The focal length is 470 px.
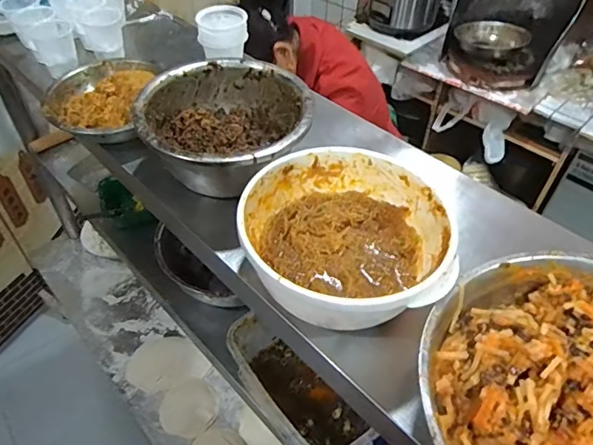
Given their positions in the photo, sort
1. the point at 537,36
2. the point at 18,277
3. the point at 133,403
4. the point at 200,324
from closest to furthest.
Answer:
the point at 200,324 → the point at 133,403 → the point at 18,277 → the point at 537,36

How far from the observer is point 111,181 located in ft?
2.603

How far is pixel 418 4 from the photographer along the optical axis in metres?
1.723

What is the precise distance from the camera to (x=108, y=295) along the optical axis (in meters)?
0.946

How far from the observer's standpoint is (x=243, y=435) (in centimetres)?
81.1

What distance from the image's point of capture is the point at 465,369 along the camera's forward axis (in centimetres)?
34.4

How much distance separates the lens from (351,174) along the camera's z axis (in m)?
0.464

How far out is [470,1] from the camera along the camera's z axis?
5.326ft

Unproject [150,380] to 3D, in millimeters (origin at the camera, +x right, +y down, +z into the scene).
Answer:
(-268, 289, 844)

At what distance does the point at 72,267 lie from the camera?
980 mm

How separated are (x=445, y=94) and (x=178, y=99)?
147.6 cm

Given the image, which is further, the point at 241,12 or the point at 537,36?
the point at 537,36

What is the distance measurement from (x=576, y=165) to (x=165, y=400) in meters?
1.424

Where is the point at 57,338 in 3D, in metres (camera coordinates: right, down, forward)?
(-0.718, 0.347, 1.364)

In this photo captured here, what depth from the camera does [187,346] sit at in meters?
0.903

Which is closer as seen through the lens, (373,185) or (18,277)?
(373,185)

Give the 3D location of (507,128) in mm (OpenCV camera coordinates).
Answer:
(735, -327, 1697)

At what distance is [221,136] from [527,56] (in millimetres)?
1411

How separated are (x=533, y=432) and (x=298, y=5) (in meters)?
2.068

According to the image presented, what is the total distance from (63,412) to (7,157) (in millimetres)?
754

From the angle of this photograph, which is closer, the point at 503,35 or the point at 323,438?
the point at 323,438

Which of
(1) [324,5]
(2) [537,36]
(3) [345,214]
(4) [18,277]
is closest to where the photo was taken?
(3) [345,214]

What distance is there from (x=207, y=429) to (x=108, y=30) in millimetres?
651
